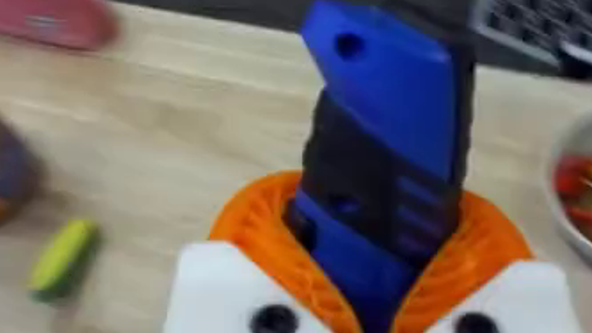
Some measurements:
[INFO] depth order the spot at (560, 6) vs the spot at (24, 289) - farther: the spot at (560, 6)
[INFO] the spot at (267, 113) depth (from camera): 74.2 cm
[INFO] estimated depth of the spot at (75, 228): 68.9 cm
[INFO] sensor-to-spot at (121, 284) distance: 67.6 cm
[INFO] range to the spot at (169, 61): 81.0 cm
[INFO] the spot at (555, 6) distance from lens: 164.3 cm
[INFO] estimated 3D distance, the spot at (555, 6) to the spot at (121, 284): 139.9 cm
